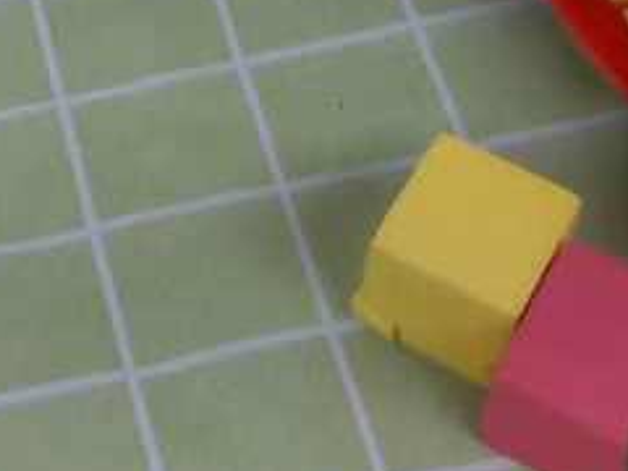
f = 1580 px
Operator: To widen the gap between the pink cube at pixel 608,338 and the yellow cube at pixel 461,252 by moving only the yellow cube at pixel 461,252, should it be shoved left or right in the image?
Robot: left
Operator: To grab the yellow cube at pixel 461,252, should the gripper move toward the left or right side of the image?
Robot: right
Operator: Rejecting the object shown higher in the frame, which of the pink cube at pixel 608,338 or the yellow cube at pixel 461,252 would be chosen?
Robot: the pink cube
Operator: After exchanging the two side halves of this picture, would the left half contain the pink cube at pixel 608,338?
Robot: yes
